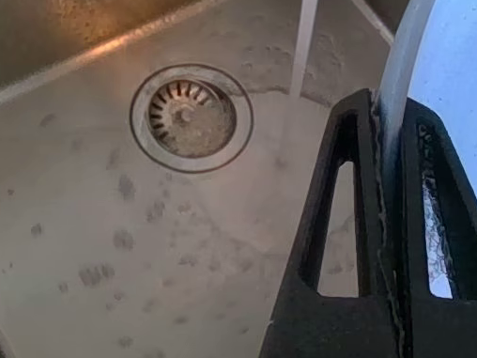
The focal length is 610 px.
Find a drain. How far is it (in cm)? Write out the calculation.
Location: (189, 116)
Endpoints: (130, 118), (252, 118)
Apparent size = 252 - 130 = 122 px
Real size ≈ 10.8 cm
Distance from the camera = focal length · real size / apparent size = 610 · 10.8 / 122 = 54.0 cm
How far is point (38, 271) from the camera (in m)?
0.474
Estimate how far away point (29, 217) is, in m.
0.489
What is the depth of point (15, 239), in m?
0.479
